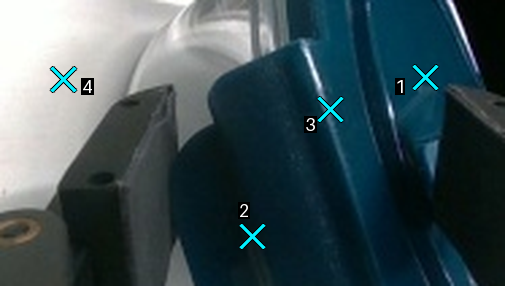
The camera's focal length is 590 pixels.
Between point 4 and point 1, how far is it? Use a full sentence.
Taking depth into account, point 1 and point 4 are 8.4 centimeters apart.
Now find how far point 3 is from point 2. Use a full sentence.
The straight-line distance between point 2 and point 3 is 2.1 centimeters.
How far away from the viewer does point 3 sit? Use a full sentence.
The photo places point 3 at a depth of 7.5 centimeters.
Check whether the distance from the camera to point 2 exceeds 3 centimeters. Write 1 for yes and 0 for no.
1
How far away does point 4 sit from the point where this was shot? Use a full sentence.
Point 4 sits 14.0 centimeters from the camera.
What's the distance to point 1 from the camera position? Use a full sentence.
From the lens, point 1 is about 12.9 centimeters away.
